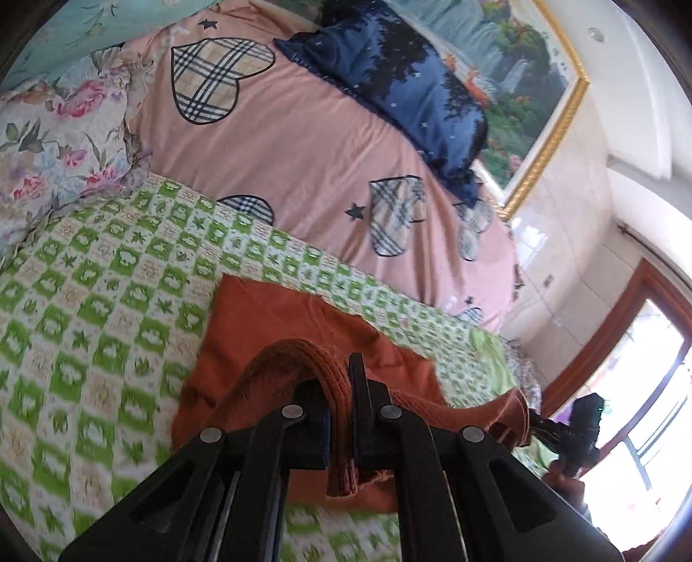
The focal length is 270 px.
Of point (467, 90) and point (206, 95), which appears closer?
point (206, 95)

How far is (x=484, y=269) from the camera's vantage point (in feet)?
2.706

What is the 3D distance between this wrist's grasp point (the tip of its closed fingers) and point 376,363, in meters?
0.378

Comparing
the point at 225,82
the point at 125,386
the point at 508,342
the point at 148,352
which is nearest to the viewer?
the point at 125,386

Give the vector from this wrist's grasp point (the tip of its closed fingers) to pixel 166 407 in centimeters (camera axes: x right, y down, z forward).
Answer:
(-17.2, 8.1, 7.6)

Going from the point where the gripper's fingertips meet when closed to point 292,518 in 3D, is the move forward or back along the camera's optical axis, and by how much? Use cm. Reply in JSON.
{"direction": "forward", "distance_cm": 5.5}

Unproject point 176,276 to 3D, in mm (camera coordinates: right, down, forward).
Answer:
(-233, -21, 328)

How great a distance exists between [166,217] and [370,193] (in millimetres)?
403

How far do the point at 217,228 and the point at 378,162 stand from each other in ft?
1.110

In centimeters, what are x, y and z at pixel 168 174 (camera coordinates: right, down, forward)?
(-33.2, -22.5, 40.3)

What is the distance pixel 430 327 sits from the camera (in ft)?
2.402

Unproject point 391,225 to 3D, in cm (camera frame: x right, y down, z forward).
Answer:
(11.5, -15.0, 58.8)

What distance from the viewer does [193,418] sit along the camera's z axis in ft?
0.676

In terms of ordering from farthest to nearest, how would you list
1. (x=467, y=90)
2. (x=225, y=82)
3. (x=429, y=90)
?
1. (x=467, y=90)
2. (x=429, y=90)
3. (x=225, y=82)

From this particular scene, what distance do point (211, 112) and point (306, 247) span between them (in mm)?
340

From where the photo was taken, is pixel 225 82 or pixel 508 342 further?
pixel 508 342

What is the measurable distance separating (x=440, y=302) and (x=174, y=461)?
32.62 inches

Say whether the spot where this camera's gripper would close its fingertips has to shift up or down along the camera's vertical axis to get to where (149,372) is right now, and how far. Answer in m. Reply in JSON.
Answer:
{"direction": "down", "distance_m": 0.050}

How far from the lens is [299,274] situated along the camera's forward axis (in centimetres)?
53.8

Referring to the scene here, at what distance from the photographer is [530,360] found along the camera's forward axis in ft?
5.666

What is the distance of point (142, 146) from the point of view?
1.138 ft

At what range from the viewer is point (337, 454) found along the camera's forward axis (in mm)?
78

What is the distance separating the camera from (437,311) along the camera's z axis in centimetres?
78.0

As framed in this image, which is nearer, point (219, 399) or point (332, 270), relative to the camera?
point (219, 399)

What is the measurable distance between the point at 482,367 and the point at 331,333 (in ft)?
1.883

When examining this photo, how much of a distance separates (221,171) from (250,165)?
5.8cm

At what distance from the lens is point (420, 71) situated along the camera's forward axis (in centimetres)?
41.7
